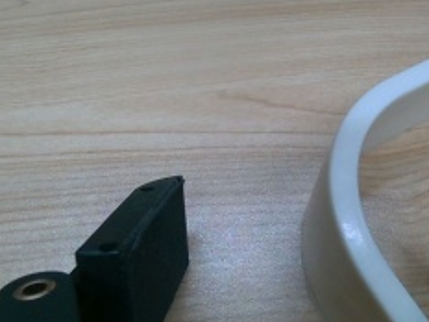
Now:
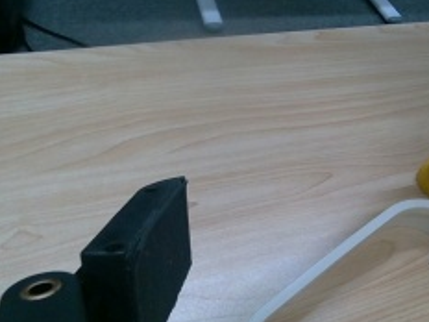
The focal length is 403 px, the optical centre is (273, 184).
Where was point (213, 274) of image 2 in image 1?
[285, 75]
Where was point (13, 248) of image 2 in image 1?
out of view
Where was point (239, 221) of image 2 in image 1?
[329, 14]
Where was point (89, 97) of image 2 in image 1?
out of view
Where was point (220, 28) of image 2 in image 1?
out of view
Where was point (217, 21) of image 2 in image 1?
out of view
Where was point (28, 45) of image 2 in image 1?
out of view
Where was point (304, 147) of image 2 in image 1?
out of view
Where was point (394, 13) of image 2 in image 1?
out of view
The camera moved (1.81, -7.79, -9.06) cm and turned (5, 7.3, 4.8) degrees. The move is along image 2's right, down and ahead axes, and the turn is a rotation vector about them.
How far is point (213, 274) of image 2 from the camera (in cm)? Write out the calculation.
Match in image 1: (285, 75)
Lens distortion: small
Without the rotation = (285, 75) rotated by (-5, -7.3, -4.8) degrees = (226, 113)
Parallax in y = 113 - 274 = -161 px
Pixels from centre = 113 - 184 = -71 px
Depth = (focal length * move down - pixels from centre * move ahead) / parallax = (403 * (-7.79) - (-71) * (-9.06)) / (-161) = (-3139.37 - 643.26) / (-161) = -3782.63 / (-161) = 23.5 cm
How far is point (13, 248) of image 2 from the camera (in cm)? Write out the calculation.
Match in image 1: out of view, so can't triangulate
Depth by eye ≈ 22.7 cm
